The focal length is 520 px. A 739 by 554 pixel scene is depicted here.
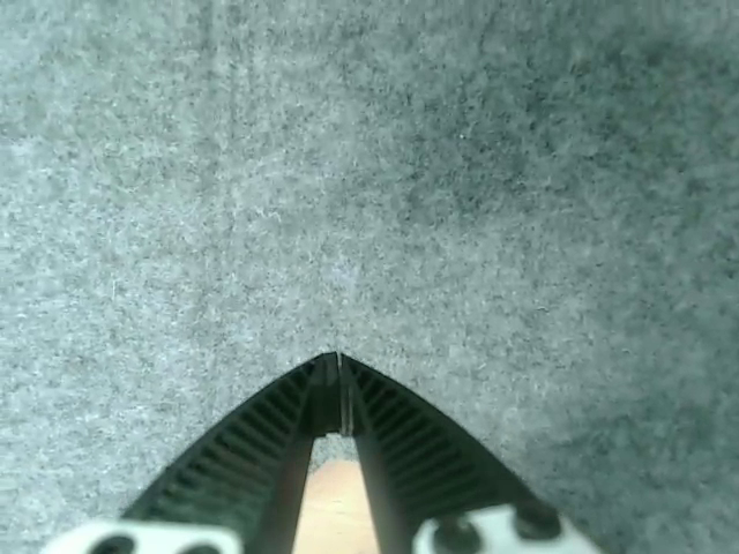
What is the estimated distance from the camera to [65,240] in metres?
0.178

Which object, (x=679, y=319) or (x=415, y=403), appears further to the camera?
(x=679, y=319)

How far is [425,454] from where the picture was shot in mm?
96

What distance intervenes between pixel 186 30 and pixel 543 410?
17.5 centimetres

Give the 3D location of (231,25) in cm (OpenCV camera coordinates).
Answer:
(-4.0, -7.4, 15.4)

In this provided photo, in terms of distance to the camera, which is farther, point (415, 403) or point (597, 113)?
point (597, 113)

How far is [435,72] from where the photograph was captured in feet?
0.518

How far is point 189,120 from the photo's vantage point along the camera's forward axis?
0.536 ft

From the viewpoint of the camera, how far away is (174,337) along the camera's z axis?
190 millimetres

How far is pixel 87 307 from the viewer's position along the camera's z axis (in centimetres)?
18.7

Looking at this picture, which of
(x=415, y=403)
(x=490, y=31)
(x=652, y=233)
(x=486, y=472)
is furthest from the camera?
(x=652, y=233)

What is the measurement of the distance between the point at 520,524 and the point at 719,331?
0.499 ft

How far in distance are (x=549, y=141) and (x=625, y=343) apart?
3.09 inches

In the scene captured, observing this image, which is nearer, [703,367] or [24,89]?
[24,89]

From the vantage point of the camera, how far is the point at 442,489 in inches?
3.39

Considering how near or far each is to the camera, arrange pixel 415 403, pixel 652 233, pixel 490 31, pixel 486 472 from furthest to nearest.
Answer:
1. pixel 652 233
2. pixel 490 31
3. pixel 415 403
4. pixel 486 472

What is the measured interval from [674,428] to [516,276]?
0.088 meters

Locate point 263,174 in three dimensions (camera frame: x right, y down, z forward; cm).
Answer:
(-3.4, -3.4, 16.9)

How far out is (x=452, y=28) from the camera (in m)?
0.154

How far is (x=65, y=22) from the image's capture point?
154 millimetres

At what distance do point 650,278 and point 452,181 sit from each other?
77 mm

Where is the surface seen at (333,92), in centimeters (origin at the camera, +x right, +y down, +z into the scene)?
(-1.1, -5.7, 16.0)

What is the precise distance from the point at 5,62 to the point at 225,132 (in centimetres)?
6.9
